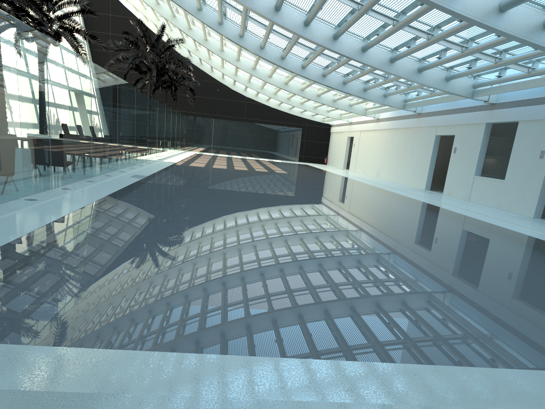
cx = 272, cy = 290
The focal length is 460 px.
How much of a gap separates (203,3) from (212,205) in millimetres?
13865

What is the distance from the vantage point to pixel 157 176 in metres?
14.0

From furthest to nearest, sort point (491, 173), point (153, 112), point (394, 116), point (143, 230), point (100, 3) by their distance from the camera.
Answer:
point (100, 3) → point (394, 116) → point (153, 112) → point (491, 173) → point (143, 230)

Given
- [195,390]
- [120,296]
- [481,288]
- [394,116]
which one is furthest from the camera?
[394,116]

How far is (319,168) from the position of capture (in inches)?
1272

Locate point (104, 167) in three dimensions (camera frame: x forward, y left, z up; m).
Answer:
(12.68, 4.59, 3.37)

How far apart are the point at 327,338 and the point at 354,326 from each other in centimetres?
37

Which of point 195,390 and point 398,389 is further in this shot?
point 398,389

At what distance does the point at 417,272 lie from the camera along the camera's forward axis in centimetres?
557

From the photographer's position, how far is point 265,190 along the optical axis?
13307 mm

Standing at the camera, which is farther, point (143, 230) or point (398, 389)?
point (143, 230)

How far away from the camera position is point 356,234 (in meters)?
7.75

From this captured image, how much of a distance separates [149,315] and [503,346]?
2677 mm

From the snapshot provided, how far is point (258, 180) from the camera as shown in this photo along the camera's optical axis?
16.6 meters

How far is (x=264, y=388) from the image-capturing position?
8.30ft

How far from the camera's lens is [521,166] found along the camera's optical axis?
44.5 feet

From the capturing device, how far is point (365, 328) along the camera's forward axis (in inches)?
142

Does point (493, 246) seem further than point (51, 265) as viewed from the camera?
Yes

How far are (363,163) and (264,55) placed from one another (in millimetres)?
11589

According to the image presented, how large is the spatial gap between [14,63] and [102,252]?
13.7 feet

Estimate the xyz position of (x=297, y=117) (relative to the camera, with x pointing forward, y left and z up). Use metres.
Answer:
(38.18, -2.08, 14.27)

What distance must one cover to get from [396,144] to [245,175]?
32.0 ft

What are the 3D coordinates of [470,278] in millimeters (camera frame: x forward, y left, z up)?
(5527, -2361, 144)
